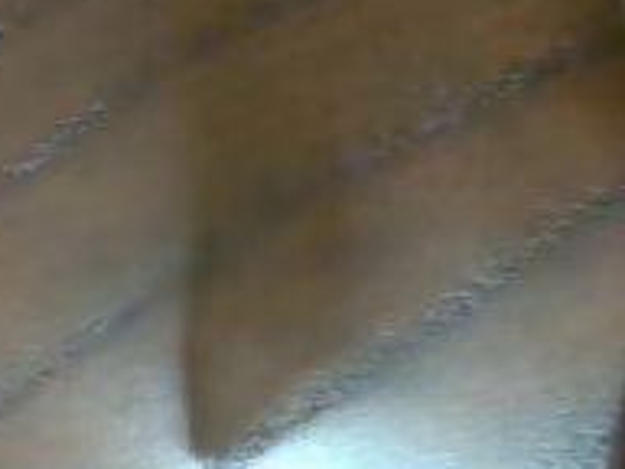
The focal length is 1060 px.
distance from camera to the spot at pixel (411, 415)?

~0.112 m

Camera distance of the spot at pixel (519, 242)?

~0.103 m

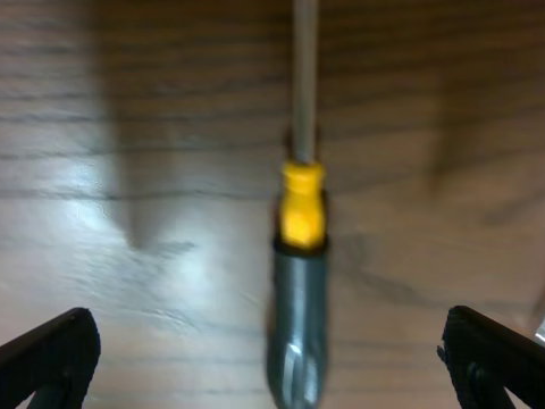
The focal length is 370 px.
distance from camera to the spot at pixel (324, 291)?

~0.116 m

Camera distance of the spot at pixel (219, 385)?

~0.153 m

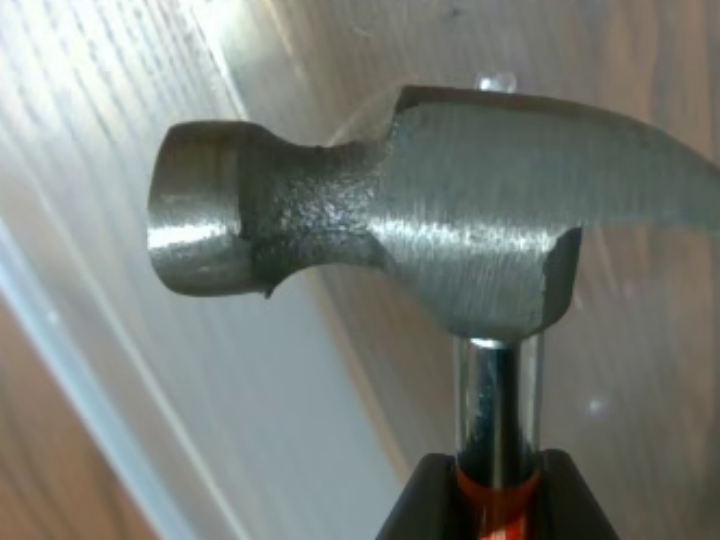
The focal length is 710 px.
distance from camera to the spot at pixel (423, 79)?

~0.212 m

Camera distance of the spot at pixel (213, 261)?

~0.077 m

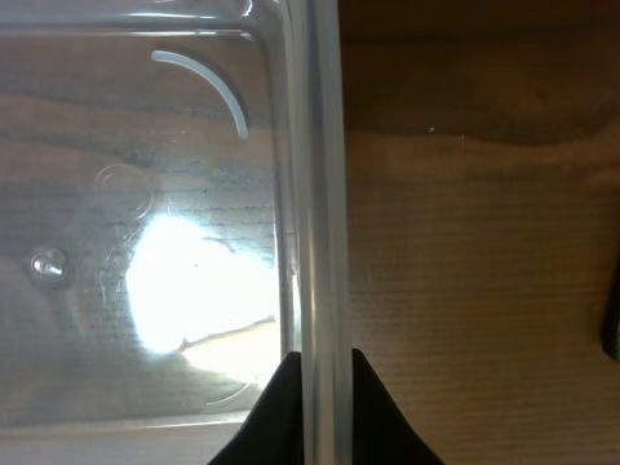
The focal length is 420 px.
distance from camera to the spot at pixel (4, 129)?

~0.142 m

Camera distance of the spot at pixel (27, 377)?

~0.176 m

